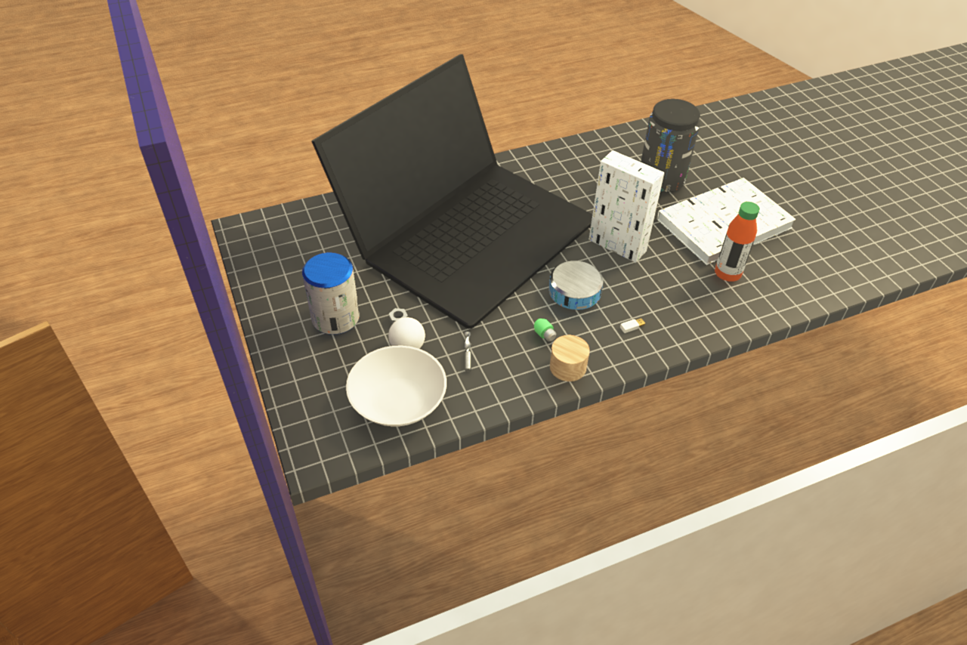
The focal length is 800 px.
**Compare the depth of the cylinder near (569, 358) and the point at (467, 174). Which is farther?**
The point at (467, 174).

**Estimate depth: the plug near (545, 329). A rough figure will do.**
1.2m.

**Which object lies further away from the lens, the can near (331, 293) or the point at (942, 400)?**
The point at (942, 400).

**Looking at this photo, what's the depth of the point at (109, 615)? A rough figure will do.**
1.8m.

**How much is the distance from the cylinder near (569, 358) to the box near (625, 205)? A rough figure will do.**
0.3m.

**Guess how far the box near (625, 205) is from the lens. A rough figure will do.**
1.3m.

